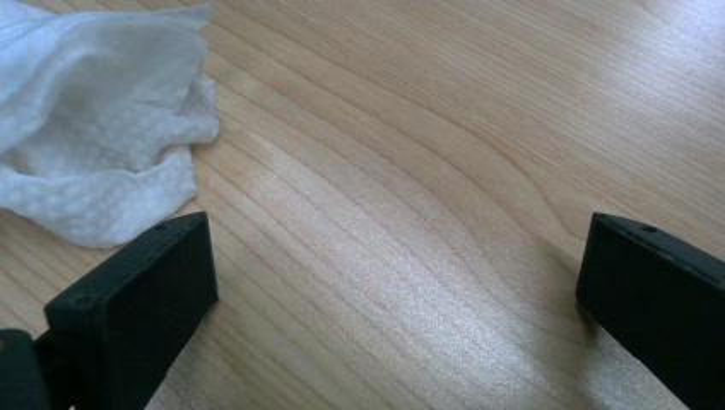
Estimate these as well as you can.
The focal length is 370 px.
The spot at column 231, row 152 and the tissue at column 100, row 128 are 0.037 m apart.
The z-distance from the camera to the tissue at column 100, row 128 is 0.109 m.
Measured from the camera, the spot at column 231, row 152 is 0.119 m away.
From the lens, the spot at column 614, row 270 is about 0.075 m away.
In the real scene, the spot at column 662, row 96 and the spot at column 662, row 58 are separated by 0.019 m, point to point.
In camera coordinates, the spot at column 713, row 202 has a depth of 0.110 m.
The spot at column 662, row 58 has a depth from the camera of 0.135 m.
